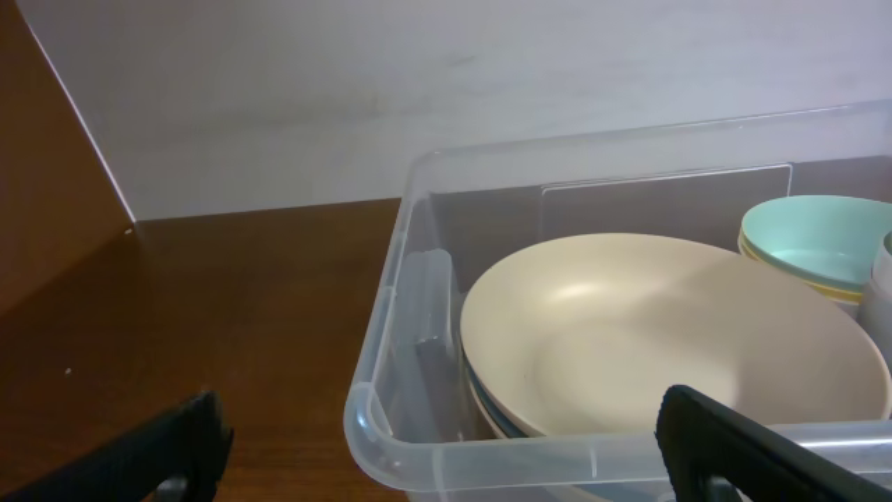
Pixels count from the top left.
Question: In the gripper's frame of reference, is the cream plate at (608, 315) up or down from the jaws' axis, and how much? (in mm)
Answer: down: 110 millimetres

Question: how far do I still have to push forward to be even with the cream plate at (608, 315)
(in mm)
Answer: about 199 millimetres

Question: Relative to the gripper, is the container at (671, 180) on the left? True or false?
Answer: false

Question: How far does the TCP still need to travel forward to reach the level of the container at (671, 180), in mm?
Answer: about 270 millimetres

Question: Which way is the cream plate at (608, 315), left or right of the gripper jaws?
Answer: right

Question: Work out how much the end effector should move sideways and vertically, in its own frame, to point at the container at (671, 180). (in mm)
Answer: right: 174 millimetres, then down: 32 millimetres

